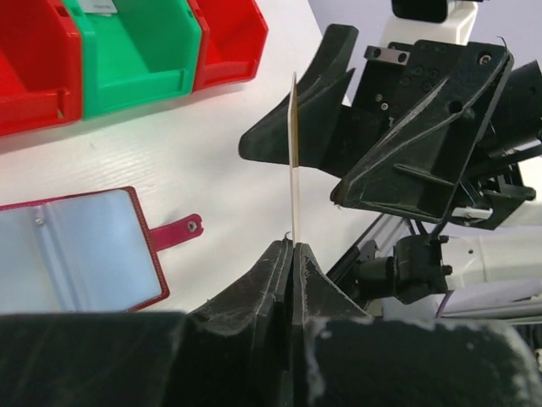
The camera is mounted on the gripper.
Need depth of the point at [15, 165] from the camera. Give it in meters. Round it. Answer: The camera is 0.28 m from the point at [15, 165].
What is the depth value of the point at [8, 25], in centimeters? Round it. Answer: About 29 cm from the camera.
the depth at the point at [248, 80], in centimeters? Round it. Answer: Its depth is about 48 cm.
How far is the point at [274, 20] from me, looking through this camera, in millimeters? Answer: 635 mm.
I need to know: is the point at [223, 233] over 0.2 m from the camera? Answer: yes
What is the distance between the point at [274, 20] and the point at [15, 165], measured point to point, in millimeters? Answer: Around 492 mm.
